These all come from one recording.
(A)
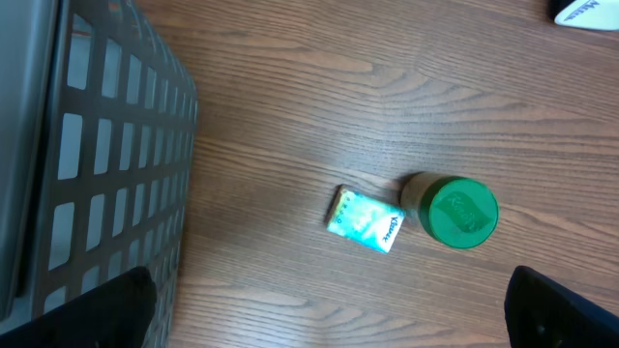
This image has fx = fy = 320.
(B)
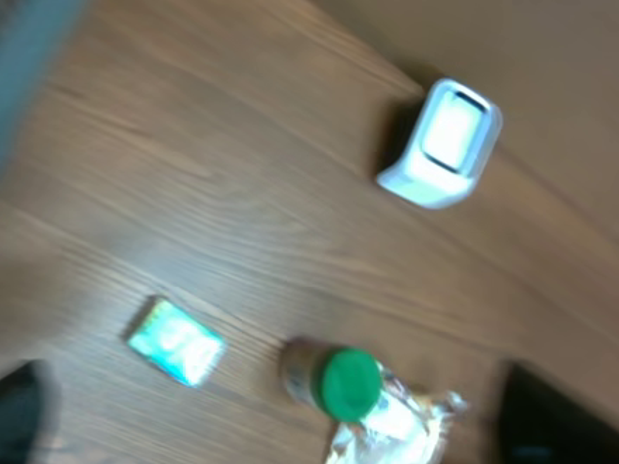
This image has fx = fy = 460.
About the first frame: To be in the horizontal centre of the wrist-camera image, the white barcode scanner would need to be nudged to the left.
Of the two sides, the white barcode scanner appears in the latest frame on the right.
